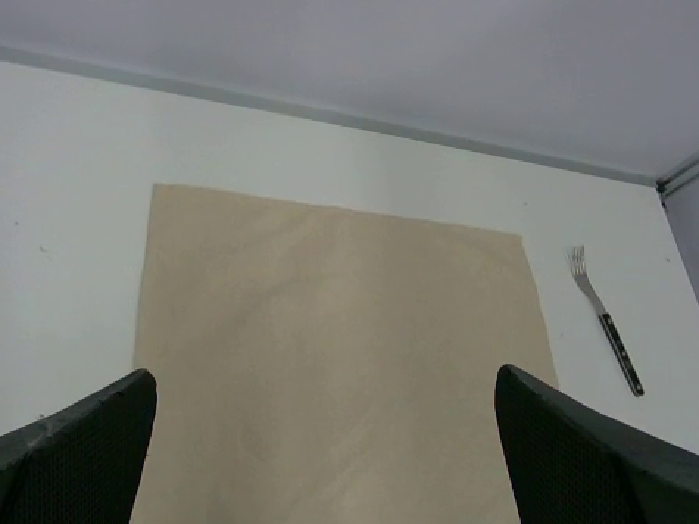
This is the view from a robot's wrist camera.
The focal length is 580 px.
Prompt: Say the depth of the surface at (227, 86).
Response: about 721 mm

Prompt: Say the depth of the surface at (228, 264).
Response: about 617 mm

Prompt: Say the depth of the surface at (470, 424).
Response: about 642 mm

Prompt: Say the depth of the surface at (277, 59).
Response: about 697 mm

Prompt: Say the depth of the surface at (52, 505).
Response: about 89 mm

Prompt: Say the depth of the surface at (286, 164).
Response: about 711 mm

